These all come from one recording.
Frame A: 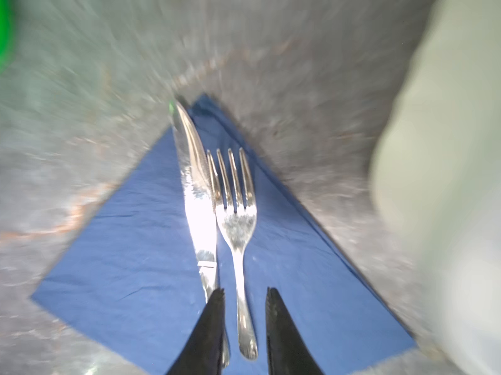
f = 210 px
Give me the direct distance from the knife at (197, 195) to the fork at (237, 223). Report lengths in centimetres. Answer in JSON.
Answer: {"estimate_cm": 2.7}
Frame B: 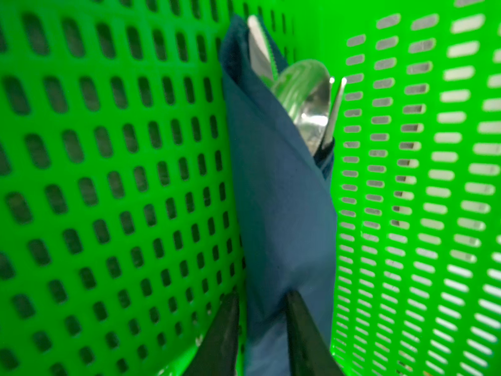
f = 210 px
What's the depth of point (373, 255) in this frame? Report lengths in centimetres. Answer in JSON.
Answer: {"estimate_cm": 14.4}
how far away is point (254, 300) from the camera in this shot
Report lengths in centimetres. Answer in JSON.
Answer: {"estimate_cm": 10.1}
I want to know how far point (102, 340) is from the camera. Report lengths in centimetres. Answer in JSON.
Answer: {"estimate_cm": 7.3}
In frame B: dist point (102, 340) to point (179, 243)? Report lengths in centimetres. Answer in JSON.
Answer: {"estimate_cm": 3.6}
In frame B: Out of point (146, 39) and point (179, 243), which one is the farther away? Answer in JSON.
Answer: {"estimate": "point (179, 243)"}
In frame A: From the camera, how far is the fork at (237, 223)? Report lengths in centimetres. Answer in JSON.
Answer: {"estimate_cm": 12.1}
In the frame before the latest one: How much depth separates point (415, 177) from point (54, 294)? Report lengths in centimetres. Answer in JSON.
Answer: {"estimate_cm": 5.3}
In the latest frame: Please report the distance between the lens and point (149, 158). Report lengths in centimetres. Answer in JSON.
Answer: {"estimate_cm": 7.1}
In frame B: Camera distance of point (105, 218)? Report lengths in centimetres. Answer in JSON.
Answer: {"estimate_cm": 6.6}
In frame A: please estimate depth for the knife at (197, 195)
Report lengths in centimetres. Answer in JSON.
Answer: {"estimate_cm": 11.6}
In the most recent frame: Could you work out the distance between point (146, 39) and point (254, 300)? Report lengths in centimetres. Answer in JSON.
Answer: {"estimate_cm": 10.4}
